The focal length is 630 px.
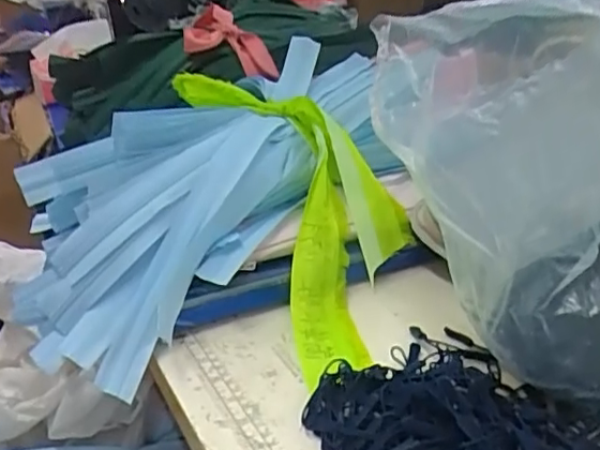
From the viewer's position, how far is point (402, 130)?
413 mm

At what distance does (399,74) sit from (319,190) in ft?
0.50

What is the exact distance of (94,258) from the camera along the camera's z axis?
0.51m

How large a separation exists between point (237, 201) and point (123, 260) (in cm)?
11.3

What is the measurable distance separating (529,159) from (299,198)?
0.910 ft

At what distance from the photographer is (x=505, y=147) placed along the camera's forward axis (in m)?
0.35

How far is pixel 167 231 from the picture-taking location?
0.53 m

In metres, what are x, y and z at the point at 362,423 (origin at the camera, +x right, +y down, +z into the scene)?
(0.041, 0.129, 0.408)

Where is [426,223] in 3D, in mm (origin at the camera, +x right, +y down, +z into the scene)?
(119, -2, 588)

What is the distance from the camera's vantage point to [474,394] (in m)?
0.40

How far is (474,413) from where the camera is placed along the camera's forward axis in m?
0.39

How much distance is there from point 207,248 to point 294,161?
130mm

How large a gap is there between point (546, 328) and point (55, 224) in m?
0.41

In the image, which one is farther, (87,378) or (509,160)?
(87,378)

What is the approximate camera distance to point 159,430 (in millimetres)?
696

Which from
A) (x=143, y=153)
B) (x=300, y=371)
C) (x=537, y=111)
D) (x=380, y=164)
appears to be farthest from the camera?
(x=380, y=164)

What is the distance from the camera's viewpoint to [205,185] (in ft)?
1.82

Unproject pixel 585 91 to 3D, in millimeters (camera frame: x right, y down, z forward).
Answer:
(149, -70, 327)

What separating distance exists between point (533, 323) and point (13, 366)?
51.8cm

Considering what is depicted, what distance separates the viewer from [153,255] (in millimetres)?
521

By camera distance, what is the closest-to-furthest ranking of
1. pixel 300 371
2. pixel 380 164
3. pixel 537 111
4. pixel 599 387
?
pixel 537 111, pixel 599 387, pixel 300 371, pixel 380 164

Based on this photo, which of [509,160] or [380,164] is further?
[380,164]

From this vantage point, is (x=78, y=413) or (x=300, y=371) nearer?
(x=300, y=371)
